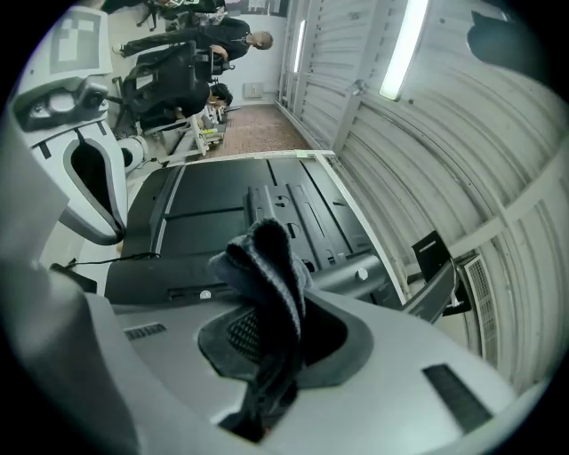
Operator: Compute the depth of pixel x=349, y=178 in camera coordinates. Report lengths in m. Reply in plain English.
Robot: 1.85 meters from the camera.
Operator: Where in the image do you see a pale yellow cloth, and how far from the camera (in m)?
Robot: I can't answer that: there isn't a pale yellow cloth in the photo.
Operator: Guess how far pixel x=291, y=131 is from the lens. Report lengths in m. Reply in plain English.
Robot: About 2.68 meters.
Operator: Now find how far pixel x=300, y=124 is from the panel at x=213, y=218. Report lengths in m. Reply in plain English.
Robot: Roughly 3.36 meters.
